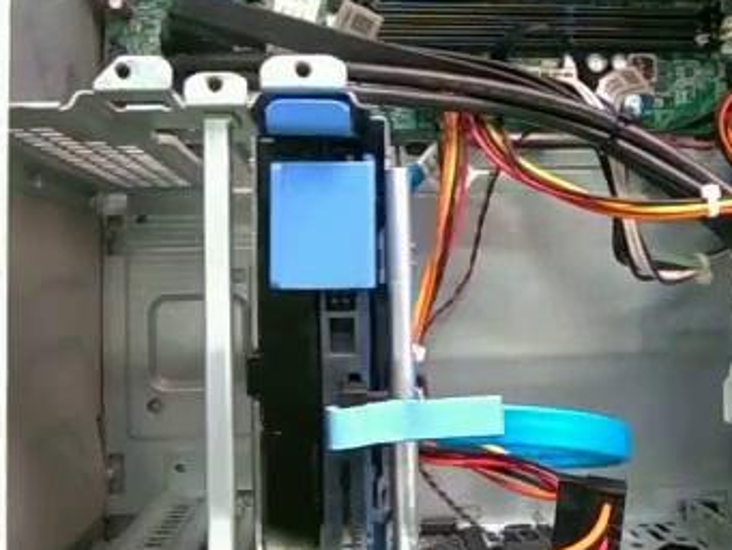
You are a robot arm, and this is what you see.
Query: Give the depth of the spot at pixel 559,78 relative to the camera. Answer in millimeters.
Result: 299
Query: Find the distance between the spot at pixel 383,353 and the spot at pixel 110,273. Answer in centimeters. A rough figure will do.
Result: 17
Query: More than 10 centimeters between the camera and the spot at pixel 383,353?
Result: yep
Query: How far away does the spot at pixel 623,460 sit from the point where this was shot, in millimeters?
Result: 193
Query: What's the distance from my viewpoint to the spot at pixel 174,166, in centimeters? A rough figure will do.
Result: 27
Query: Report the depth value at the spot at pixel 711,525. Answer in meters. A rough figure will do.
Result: 0.30
